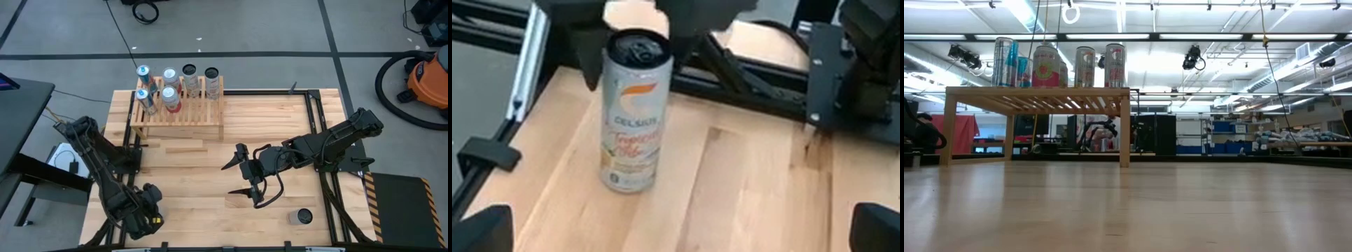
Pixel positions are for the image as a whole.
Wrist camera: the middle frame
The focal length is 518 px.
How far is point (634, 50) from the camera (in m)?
0.42
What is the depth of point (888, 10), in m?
0.49
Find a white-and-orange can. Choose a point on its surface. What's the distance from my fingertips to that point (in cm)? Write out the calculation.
Where the fingertips would meet: pixel (688, 221), depth ≈ 10.9 cm
White-and-orange can: pixel (631, 115), depth ≈ 43.2 cm
Forward = object depth − fingertip depth = 43.2 − 10.9 = 32.3 cm
Right of the fingertips ≈ -1.6 cm
Down from the fingertips ≈ -3.3 cm
Distance = √(forward² + right² + down²) = √(32.3² + (-1.6)² + (-3.3)²) = 32.5 cm
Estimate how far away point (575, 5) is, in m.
0.34
